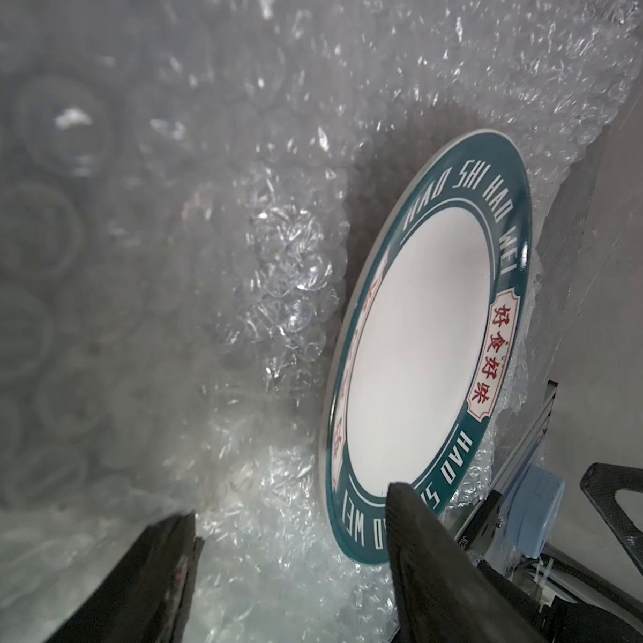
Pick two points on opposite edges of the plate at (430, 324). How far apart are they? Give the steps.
Physical size ≈ 15.7 cm
Edge pixels: (364, 562), (484, 130)
Apparent size = sqrt((484 - 364)^2 + (562 - 130)^2) = 448 px
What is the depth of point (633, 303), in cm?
44.8
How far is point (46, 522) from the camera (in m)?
0.073
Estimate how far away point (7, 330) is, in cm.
6.2
